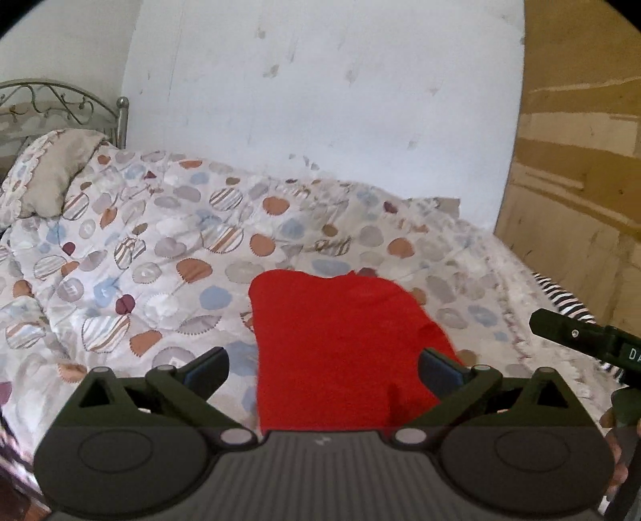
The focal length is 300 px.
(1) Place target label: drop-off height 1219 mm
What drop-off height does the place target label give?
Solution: The label gives a drop-off height of 1219 mm.
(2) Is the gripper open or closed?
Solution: It is open
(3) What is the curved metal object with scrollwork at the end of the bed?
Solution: A metal bed headboard
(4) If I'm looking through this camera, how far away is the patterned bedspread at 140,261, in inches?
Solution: That's 17.5 in.
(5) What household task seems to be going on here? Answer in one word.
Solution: Folding
